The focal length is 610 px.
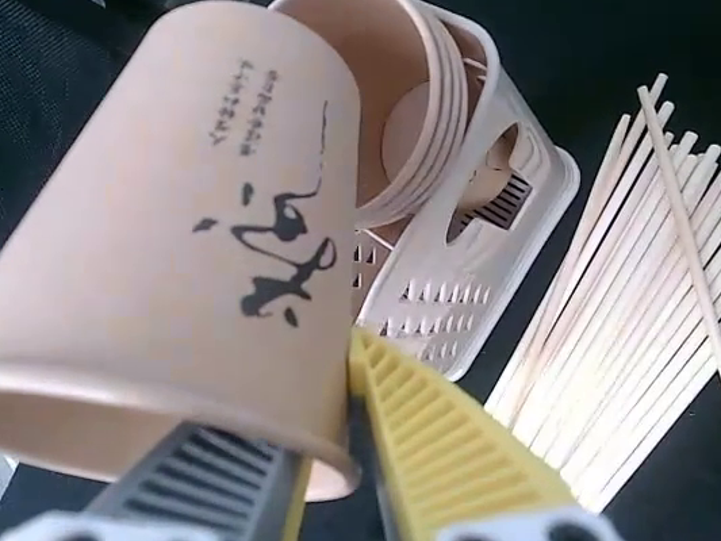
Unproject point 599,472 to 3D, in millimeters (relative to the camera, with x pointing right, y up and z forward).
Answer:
(116, -97, 300)

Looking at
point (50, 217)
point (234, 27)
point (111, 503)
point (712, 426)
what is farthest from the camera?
point (712, 426)

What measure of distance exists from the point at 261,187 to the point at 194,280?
0.033 m

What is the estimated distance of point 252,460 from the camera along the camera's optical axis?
122mm

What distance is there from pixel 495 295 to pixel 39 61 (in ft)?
1.597

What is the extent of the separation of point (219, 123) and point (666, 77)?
241 millimetres

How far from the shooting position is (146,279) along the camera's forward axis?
0.425 feet

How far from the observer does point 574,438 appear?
0.308 meters

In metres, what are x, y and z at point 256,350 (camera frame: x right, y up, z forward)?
(-0.022, -0.017, 0.133)

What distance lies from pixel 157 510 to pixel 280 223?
7.0cm

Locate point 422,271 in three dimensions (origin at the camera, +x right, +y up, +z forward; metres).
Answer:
(0.023, 0.000, 0.230)

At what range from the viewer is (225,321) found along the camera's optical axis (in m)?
0.132

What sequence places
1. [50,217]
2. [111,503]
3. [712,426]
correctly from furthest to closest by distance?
[712,426]
[50,217]
[111,503]

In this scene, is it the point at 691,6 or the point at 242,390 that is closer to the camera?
the point at 242,390

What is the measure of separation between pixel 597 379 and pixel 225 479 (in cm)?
23.8

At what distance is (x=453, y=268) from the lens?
252 millimetres

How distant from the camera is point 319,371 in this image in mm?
146

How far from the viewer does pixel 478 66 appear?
19.5cm

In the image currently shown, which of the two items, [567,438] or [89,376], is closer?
[89,376]

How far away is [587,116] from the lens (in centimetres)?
31.7

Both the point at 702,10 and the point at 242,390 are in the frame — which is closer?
the point at 242,390

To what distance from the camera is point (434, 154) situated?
0.185 meters
